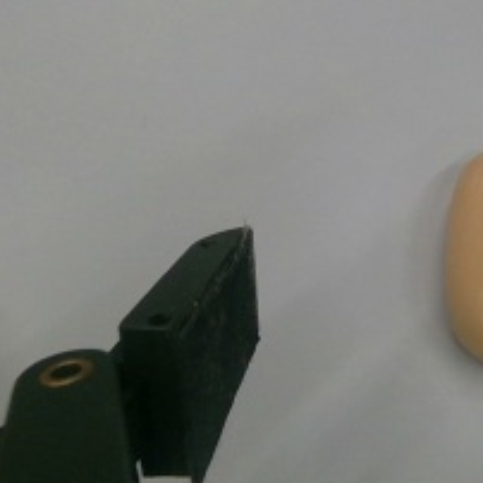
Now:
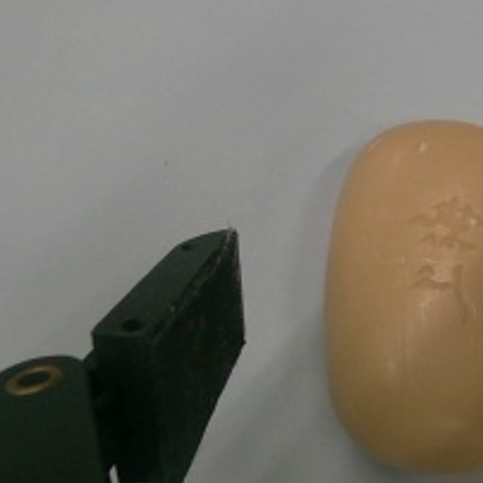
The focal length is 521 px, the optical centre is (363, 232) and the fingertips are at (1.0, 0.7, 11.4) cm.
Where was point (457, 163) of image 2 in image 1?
out of view
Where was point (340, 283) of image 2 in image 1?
[459, 240]
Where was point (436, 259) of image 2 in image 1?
out of view
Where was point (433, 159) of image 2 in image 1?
out of view
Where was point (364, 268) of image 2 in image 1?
[478, 231]
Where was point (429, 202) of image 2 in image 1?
out of view
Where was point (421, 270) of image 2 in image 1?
out of view
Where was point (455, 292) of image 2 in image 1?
out of view
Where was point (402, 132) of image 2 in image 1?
out of view
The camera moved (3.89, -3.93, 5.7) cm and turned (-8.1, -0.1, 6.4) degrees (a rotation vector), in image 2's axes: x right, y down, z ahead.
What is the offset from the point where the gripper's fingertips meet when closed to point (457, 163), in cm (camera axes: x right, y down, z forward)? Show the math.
In image 1: out of view, so can't triangulate
Estimated depth: about 13.3 cm
Right of the camera = (x - centre x) * depth / focal length = (457 - 363) * 13.3 / 521 = 2.4 cm
Down from the camera = (y - centre y) * depth / focal length = (163 - 232) * 13.3 / 521 = -1.8 cm
From the fingertips = (right, down, depth) - fingertips = (2.4, -1.8, 13.3) - (1.0, 0.7, 11.4) = (1.4, -2.5, 1.9) cm
Between the fingers? no
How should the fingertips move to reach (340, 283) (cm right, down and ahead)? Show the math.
In image 1: (459, 240)
Lens distortion: small
With the camera's turn undone = (459, 240) rotated by (8.1, 0.1, -6.4) degrees = (457, 155)
Parallax in y = 155 - 283 = -128 px
Pixels from centre = 155 - 232 = -77 px
Depth = (focal length * move down - pixels from centre * move ahead) / parallax = (521 * (-3.93) - (-77) * 5.7) / (-128) = (-2047.53 - (-438.9)) / (-128) = -1608.63 / (-128) = 12.6 cm
Right of the camera = (x - centre x) * depth / focal length = (340 - 363) * 12.6 / 521 = -0.6 cm
Down from the camera = (y - centre y) * depth / focal length = (283 - 232) * 12.6 / 521 = 1.2 cm
From the fingertips = (right, down, depth) - fingertips = (-0.6, 1.2, 12.6) - (1.0, 0.7, 11.4) = (-1.6, 0.5, 1.2) cm
Between the fingers? maybe
